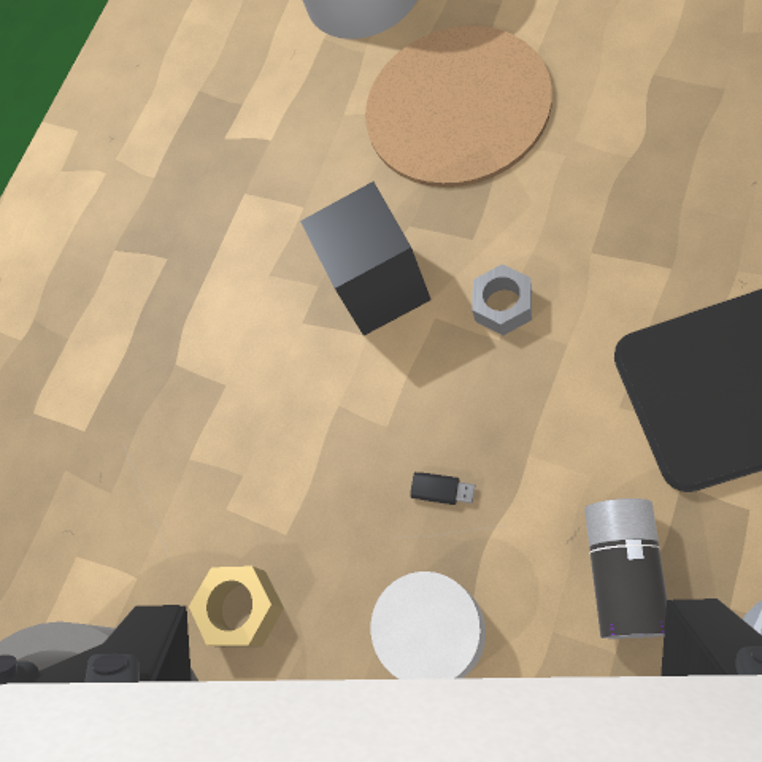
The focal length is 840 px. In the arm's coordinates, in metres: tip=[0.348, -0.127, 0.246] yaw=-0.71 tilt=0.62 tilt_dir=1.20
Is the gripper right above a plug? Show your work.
Plug: pixel (440, 489)
Going straight down, the gripper lands at: (514, 669)
Offset right in the picture ≈ -0.026 m
Offset up in the picture ≈ 0.073 m
Picture right, in the arm's axes = (cos(yaw), sin(yaw)) = (cos(-0.71), sin(-0.71)) = (0.758, -0.652)
Picture up, in the arm's axes = (-sin(yaw), cos(yaw)) = (0.652, 0.758)
Move = offset right * picture right + offset up * picture up = -0.026 * (0.758, -0.652) + 0.073 * (0.652, 0.758) = (0.028, 0.072) m
Goal = tip + move = (0.348, -0.127) + (0.028, 0.072) = (0.376, -0.055) m
Distance to move = sqrt(0.028^2 + 0.072^2) = 0.077 m
Lined up (within 0.02 m)? 0.077 >= 0.02, so no
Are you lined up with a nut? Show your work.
Nut: pixel (215, 600)
Going straight down, the gripper lands at: (514, 669)
Offset right in the picture ≈ -0.125 m
Offset up in the picture ≈ 0.029 m
Picture right, in the arm's axes = (cos(yaw), sin(yaw)) = (cos(-0.71), sin(-0.71)) = (0.758, -0.652)
Picture up, in the arm's axes = (-sin(yaw), cos(yaw)) = (0.652, 0.758)
Move = offset right * picture right + offset up * picture up = -0.125 * (0.758, -0.652) + 0.029 * (0.652, 0.758) = (-0.076, 0.103) m
Goal = tip + move = (0.348, -0.127) + (-0.076, 0.103) = (0.272, -0.024) m
Distance to move = sqrt((-0.076)^2 + 0.103^2) = 0.128 m
Lined up (within 0.02 m)? 0.128 >= 0.02, so no
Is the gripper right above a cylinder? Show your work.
Cylinder: pixel (427, 627)
Going straight down, the gripper lands at: (514, 669)
Offset right in the picture ≈ -0.030 m
Offset up in the picture ≈ 0.015 m
Picture right, in the arm's axes = (cos(yaw), sin(yaw)) = (cos(-0.71), sin(-0.71)) = (0.758, -0.652)
Picture up, in the arm's axes = (-sin(yaw), cos(yaw)) = (0.652, 0.758)
Move = offset right * picture right + offset up * picture up = -0.030 * (0.758, -0.652) + 0.015 * (0.652, 0.758) = (-0.013, 0.031) m
Goal = tip + move = (0.348, -0.127) + (-0.013, 0.031) = (0.335, -0.096) m
Distance to move = sqrt((-0.013)^2 + 0.031^2) = 0.034 m
Lined up (within 0.02 m)? 0.034 >= 0.02, so no
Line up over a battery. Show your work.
Battery: pixel (626, 569)
Going straight down, the gripper lands at: (514, 669)
Offset right in the picture ≈ 0.044 m
Offset up in the picture ≈ 0.034 m
Picture right, in the arm's axes = (cos(yaw), sin(yaw)) = (cos(-0.71), sin(-0.71)) = (0.758, -0.652)
Picture up, in the arm's axes = (-sin(yaw), cos(yaw)) = (0.652, 0.758)
Move = offset right * picture right + offset up * picture up = 0.044 * (0.758, -0.652) + 0.034 * (0.652, 0.758) = (0.056, -0.003) m
Goal = tip + move = (0.348, -0.127) + (0.056, -0.003) = (0.404, -0.130) m
Distance to move = sqrt(0.056^2 + (-0.003)^2) = 0.056 m
Lined up before moving (within 0.02 m)? 0.056 >= 0.02, so no
